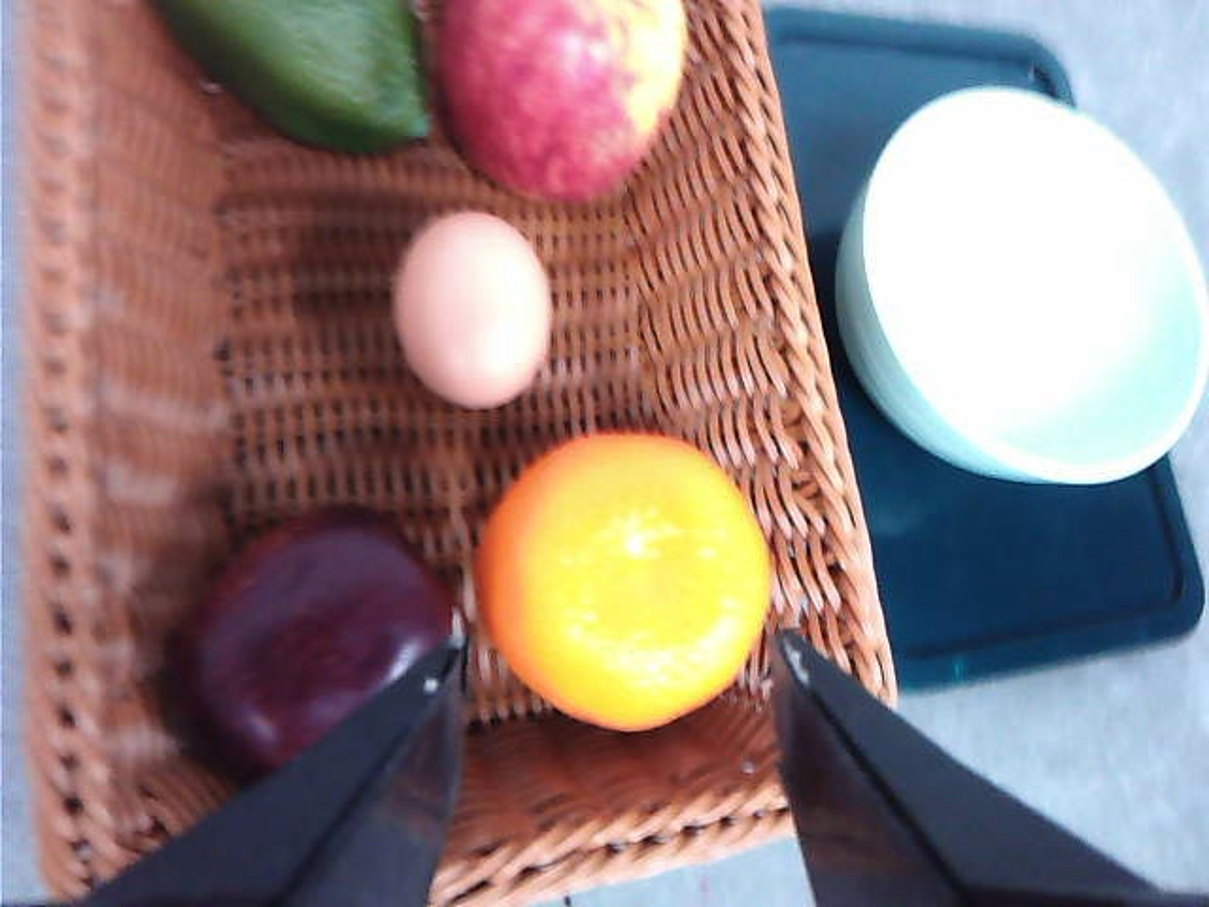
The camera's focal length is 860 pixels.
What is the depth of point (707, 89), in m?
0.276
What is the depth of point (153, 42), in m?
0.238
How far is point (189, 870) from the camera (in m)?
0.072
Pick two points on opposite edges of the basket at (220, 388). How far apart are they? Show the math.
Actual size ≈ 19.8 cm
Edge pixels: (29, 453), (812, 303)
Apparent size = √((812 - 29)² + (453 - 303)²) = 797 px
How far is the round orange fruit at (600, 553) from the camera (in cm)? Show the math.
Actual size ≈ 7.5 cm
Edge pixels: (522, 475), (728, 680)
Apparent size = √((728 - 522)² + (680 - 475)²) = 291 px
Distance = focal length × actual size / apparent size = 860 × 7.5 / 291 = 22.2 cm
